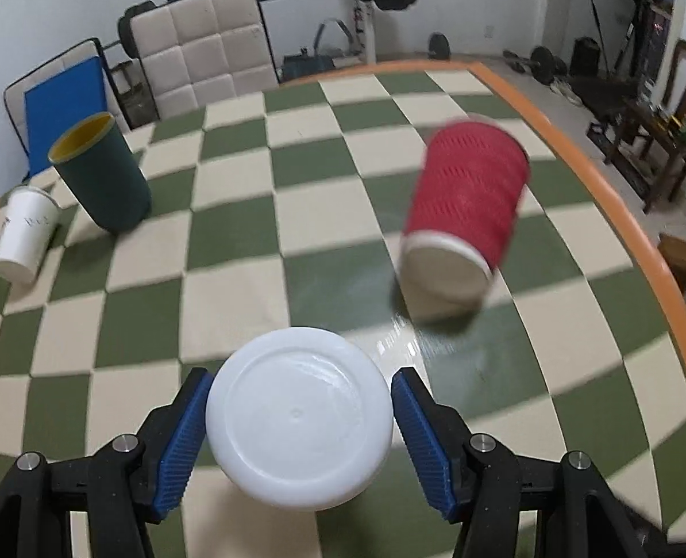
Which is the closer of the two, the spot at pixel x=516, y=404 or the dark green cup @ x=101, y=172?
spot at pixel x=516, y=404
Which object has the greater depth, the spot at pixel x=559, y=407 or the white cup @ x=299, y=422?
spot at pixel x=559, y=407
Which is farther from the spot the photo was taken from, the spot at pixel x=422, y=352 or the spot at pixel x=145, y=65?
spot at pixel x=145, y=65
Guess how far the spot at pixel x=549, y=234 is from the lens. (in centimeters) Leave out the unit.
26.8
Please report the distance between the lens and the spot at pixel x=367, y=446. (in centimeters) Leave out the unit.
8.8
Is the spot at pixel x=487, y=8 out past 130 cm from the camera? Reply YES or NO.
YES
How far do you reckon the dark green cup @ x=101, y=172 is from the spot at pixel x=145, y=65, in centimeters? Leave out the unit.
86.1
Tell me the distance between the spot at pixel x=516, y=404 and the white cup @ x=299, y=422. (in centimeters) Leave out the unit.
16.4
